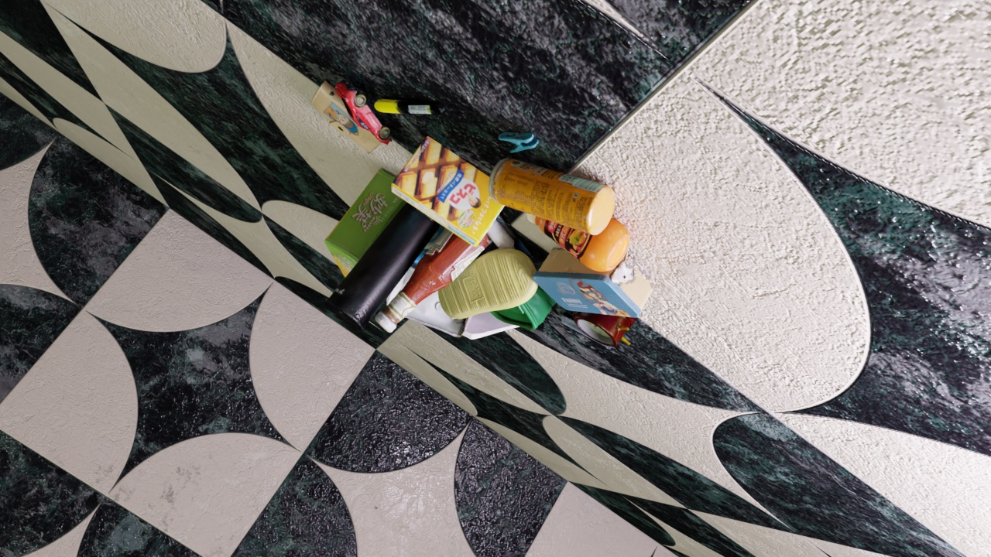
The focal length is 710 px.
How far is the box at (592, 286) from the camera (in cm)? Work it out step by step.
Endpoints: (534, 273), (645, 303)
Real span ≈ 15.9 cm
Apparent span = √((645 - 534)² + (303 - 273)²) = 115 px
Distance from the camera = focal length · real span / apparent span = 710 · 15.9 / 115 = 98.2 cm
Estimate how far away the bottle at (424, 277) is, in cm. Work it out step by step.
Endpoints: (378, 325), (486, 234)
Real span ≈ 20.9 cm
Apparent span = √((486 - 378)² + (325 - 234)²) = 141 px
Distance from the camera = focal length · real span / apparent span = 710 · 20.9 / 141 = 105.2 cm
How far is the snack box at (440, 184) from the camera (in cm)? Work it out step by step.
Endpoints: (406, 163), (494, 221)
Real span ≈ 14.2 cm
Apparent span = √((494 - 406)² + (221 - 163)²) = 105 px
Distance from the camera = focal length · real span / apparent span = 710 · 14.2 / 105 = 96.0 cm
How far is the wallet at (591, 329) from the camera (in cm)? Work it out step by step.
Endpoints: (570, 318), (617, 323)
Real span ≈ 8.0 cm
Apparent span = √((617 - 570)² + (323 - 318)²) = 47 px
Distance from the camera = focal length · real span / apparent span = 710 · 8.0 / 47 = 120.9 cm
